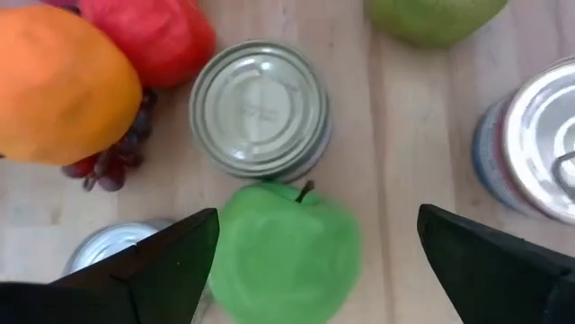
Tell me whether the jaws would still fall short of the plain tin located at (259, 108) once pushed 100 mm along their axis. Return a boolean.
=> False
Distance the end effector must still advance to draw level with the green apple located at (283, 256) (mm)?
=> Approximately 15 mm.
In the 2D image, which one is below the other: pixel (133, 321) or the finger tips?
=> Pixel (133, 321).
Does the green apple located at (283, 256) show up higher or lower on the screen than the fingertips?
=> Lower.
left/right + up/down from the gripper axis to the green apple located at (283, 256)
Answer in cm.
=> 1.3 cm to the left / 3.0 cm down.
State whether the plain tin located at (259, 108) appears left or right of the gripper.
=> Left.
